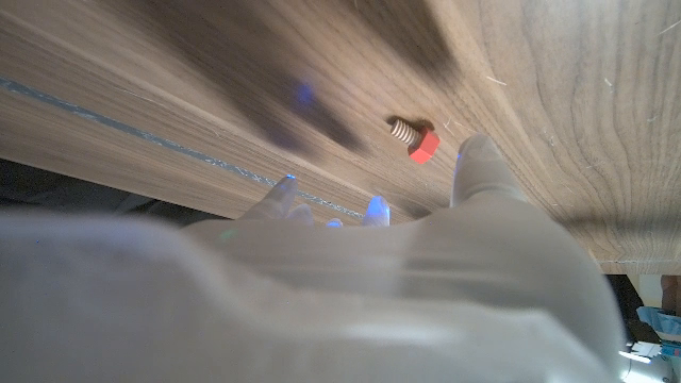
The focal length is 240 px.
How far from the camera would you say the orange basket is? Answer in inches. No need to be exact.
Not in this picture
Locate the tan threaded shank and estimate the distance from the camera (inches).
(414, 137), 7 inches
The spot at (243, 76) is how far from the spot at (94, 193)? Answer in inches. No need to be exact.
16
